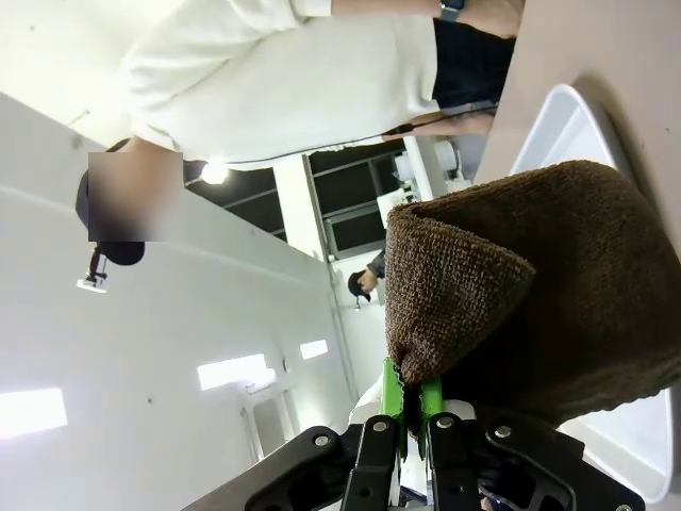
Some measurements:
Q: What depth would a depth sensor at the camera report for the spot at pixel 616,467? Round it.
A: roughly 0.3 m
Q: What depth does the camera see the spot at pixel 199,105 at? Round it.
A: roughly 0.6 m
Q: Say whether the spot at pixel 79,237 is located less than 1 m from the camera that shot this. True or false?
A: false
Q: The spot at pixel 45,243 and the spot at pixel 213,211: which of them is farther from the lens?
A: the spot at pixel 213,211
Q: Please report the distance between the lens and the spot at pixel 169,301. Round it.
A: roughly 2.4 m
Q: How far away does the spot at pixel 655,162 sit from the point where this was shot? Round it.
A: roughly 0.2 m
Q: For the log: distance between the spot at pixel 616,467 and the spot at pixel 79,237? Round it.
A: roughly 2.3 m
